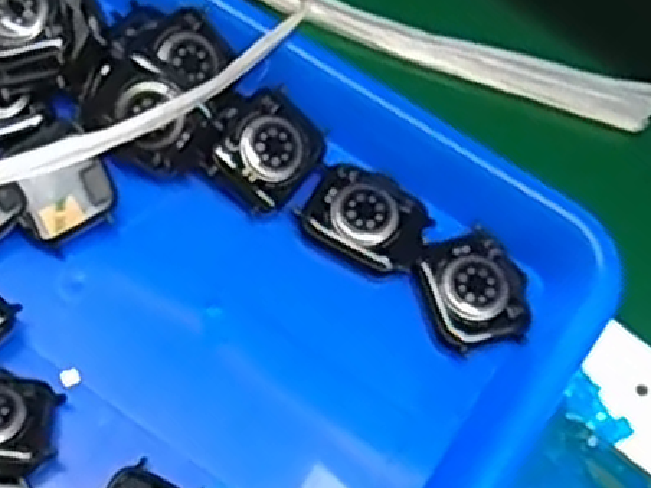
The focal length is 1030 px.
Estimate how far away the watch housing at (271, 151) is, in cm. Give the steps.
Edge pixels: (298, 108), (227, 193)
Actual size ~ 4.3 cm
Size in the image = sqrt((298 - 227)**2 + (193 - 108)**2) = 111 px
Depth = focal length * actual size / size in the image = 1030 * 4.3 / 111 = 39.9 cm
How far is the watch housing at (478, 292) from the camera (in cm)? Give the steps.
Edge pixels: (457, 236), (488, 346)
Actual size ~ 4.3 cm
Size in the image = sqrt((488 - 457)**2 + (346 - 236)**2) = 114 px
Depth = focal length * actual size / size in the image = 1030 * 4.3 / 114 = 38.9 cm
